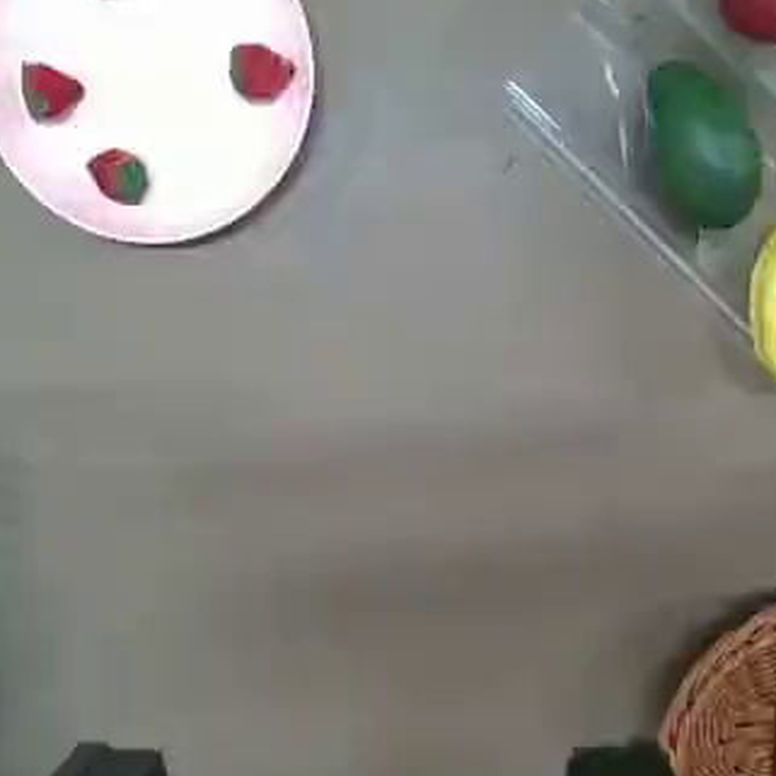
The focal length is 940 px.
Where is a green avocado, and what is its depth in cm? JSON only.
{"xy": [707, 160], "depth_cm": 51.1}
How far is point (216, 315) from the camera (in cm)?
59.9
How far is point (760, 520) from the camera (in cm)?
64.7
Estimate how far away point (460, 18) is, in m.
0.57
